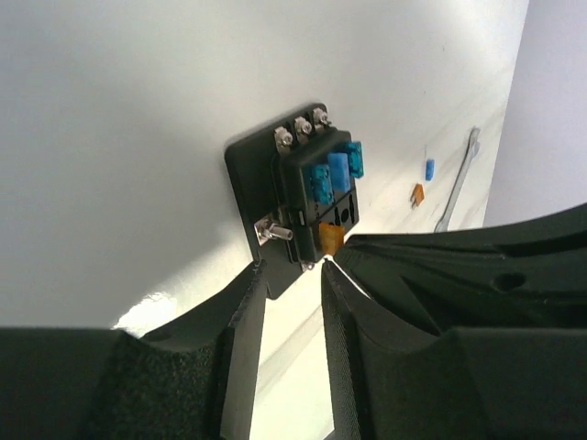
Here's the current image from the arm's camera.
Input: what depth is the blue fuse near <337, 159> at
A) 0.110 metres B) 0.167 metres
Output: B
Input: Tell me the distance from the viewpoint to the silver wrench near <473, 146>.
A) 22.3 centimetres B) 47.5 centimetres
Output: B
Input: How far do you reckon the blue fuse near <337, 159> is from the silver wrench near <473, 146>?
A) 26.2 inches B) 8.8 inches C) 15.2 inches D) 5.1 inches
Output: C
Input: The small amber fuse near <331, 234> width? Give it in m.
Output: 0.012 metres
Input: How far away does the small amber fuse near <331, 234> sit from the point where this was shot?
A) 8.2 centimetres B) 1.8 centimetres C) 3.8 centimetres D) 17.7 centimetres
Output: D
